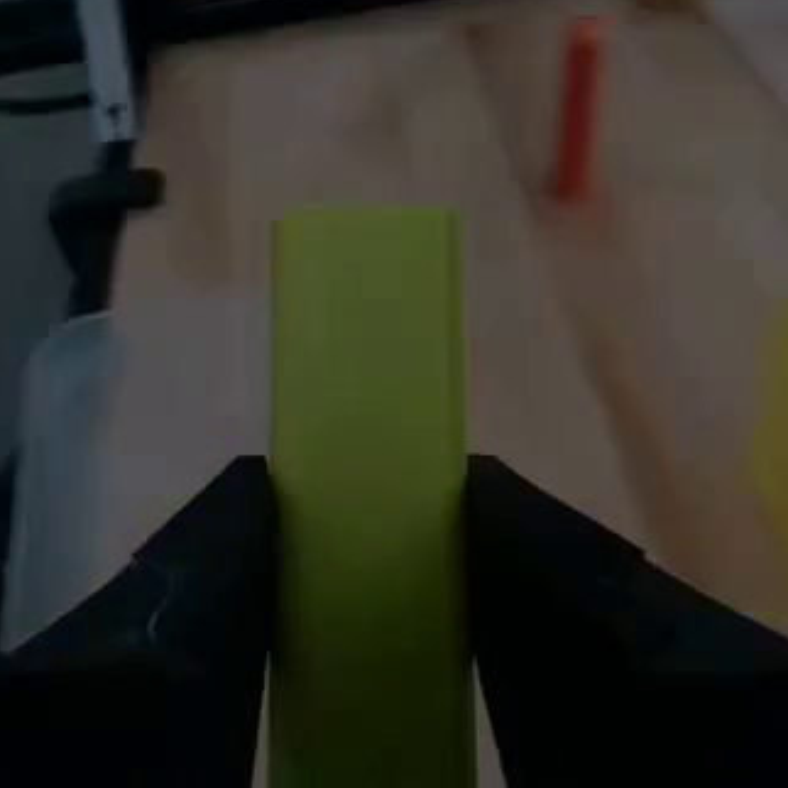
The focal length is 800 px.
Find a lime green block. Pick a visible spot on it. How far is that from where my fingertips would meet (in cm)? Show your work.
Where the fingertips would meet: pixel (366, 486), depth ≈ 10.9 cm
Lime green block: pixel (373, 718), depth ≈ 9.0 cm
Forward = object depth − fingertip depth = 9.0 − 10.9 = -1.9 cm
Right of the fingertips ≈ -0.1 cm
Down from the fingertips ≈ 2.3 cm
Total distance = √(forward² + right² + down²) = √((-1.9)² + (-0.1)² + 2.3²) = 3.0 cm
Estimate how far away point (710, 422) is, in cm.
27.2
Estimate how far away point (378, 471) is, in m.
0.096
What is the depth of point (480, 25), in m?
0.470
